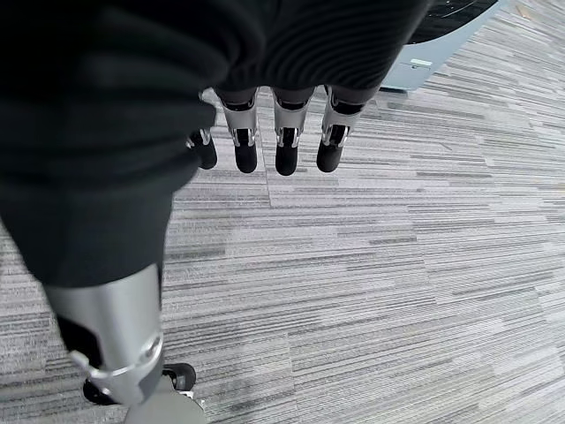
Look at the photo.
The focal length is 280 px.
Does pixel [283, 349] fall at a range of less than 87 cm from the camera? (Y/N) Y.
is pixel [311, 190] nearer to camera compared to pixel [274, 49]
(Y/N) N.
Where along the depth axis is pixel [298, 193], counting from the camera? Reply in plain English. The distance between the lens and pixel [298, 193] is 74.9 cm.
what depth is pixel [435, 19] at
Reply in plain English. The range from the camera to pixel [435, 19] is 74.7 cm.
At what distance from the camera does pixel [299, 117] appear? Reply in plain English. The camera is separated from pixel [299, 117] by 15.6 cm.
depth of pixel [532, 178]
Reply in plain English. The range from the camera to pixel [532, 178] is 117.0 cm.
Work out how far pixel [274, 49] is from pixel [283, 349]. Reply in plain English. Pixel [274, 49] and pixel [283, 349] are 63.0 cm apart.
